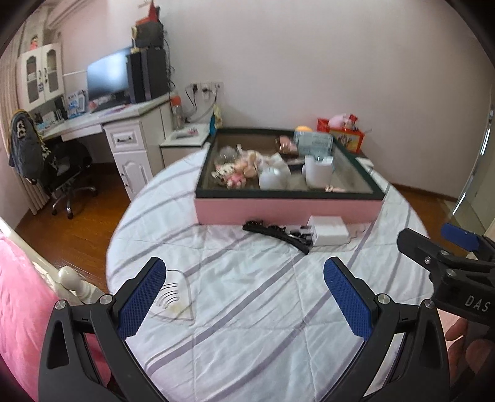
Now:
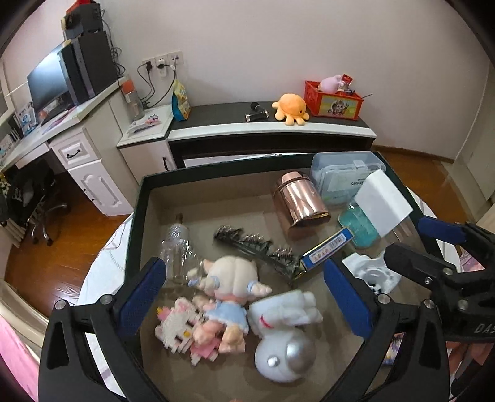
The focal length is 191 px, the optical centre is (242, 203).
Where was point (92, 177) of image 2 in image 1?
[133, 164]
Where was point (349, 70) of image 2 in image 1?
[354, 110]
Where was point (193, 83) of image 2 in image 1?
[228, 109]
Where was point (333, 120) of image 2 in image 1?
hidden
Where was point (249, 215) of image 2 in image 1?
[262, 154]
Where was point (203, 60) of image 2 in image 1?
[239, 92]
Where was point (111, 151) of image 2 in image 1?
[154, 148]
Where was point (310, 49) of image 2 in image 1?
[324, 91]
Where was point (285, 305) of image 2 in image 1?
[273, 157]
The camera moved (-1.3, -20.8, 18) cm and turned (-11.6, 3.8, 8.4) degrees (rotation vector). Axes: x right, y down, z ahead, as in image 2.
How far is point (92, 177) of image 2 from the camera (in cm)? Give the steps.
Same point in image 1: (133, 164)
Lens distortion: too large to triangulate
Depth by eye ≈ 77.5 cm
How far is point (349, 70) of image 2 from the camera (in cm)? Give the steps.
Same point in image 1: (354, 110)
Lens distortion: too large to triangulate
Depth by eye ≈ 88.2 cm
